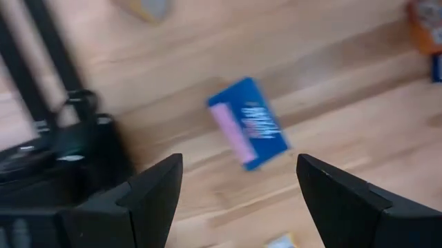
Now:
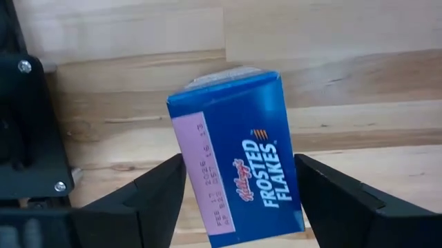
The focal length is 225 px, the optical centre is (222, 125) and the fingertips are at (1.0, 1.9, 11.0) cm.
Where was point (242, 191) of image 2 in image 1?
[252, 134]
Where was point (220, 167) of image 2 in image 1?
[240, 125]
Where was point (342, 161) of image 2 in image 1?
[321, 124]
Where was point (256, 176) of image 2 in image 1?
[259, 124]
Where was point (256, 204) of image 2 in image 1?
[264, 139]
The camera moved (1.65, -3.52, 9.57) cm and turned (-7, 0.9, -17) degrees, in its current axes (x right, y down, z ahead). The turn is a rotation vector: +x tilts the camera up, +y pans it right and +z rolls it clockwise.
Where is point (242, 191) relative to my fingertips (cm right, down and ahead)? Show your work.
In image 1: (252, 134)
Lens distortion: small
Corrected for the turn = (252, 134) rotated by (7, -0.9, 17) degrees = (249, 115)
Parallax in y = 115 - 191 = -76 px
Pixels from centre = 115 - 125 = -10 px
Depth = (focal length · move down - pixels from centre · move ahead) / parallax = (225 · (-3.52) - (-10) · 9.57) / (-76) = (-792 - (-95.7)) / (-76) = -696.3 / (-76) = 9.2 cm
Right of the camera = (x - centre x) · depth / focal length = (242 - 222) · 9.2 / 225 = 0.8 cm
Down from the camera = (y - centre y) · depth / focal length = (191 - 125) · 9.2 / 225 = 2.7 cm
From the fingertips = (right, down, depth) - fingertips = (0.8, 2.7, 9.2) - (1.0, 1.9, 11.0) = (-0.2, 0.8, -1.8) cm
If I closed now, would that point be between the fingertips? yes
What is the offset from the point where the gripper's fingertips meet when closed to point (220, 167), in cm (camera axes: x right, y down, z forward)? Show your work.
In image 1: (240, 125)
Lens distortion: small
Corrected for the turn = (240, 125) rotated by (7, -0.9, 17) degrees = (240, 103)
Parallax in y = 103 - 167 = -64 px
Pixels from centre = 103 - 125 = -22 px
Depth = (focal length · move down - pixels from centre · move ahead) / parallax = (225 · (-3.52) - (-22) · 9.57) / (-64) = (-792 - (-210.54)) / (-64) = -581.46 / (-64) = 9.1 cm
Right of the camera = (x - centre x) · depth / focal length = (220 - 222) · 9.1 / 225 = -0.1 cm
Down from the camera = (y - centre y) · depth / focal length = (167 - 125) · 9.1 / 225 = 1.7 cm
From the fingertips = (right, down, depth) - fingertips = (-0.1, 1.7, 9.1) - (1.0, 1.9, 11.0) = (-1.1, -0.2, -1.9) cm
If I closed now, would that point be between the fingertips? yes
